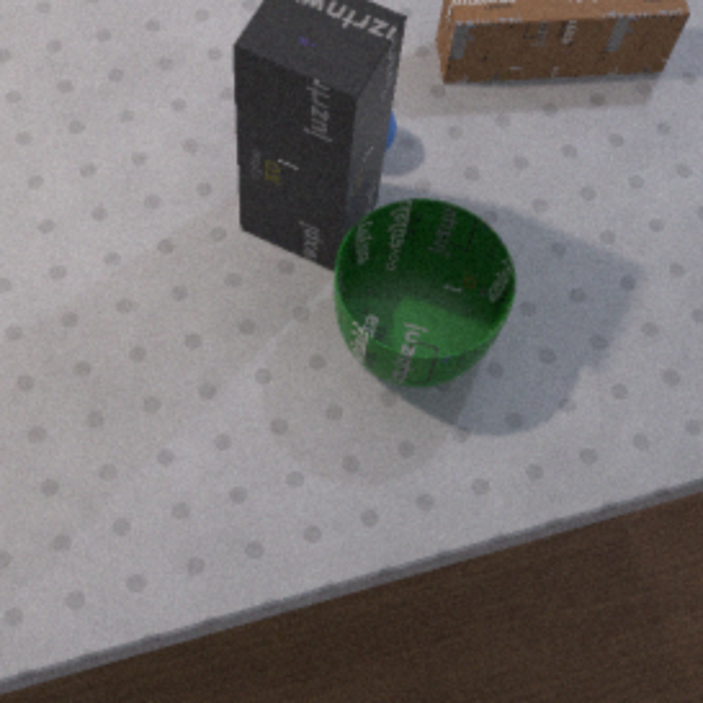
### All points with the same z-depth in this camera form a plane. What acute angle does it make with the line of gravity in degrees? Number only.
64

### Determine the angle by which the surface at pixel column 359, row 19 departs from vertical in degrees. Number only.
90

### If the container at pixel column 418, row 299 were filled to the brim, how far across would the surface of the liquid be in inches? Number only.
4

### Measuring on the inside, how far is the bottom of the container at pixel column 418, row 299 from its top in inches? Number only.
2

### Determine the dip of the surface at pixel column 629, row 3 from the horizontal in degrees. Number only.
2

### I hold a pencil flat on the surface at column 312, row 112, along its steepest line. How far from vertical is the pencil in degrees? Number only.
0

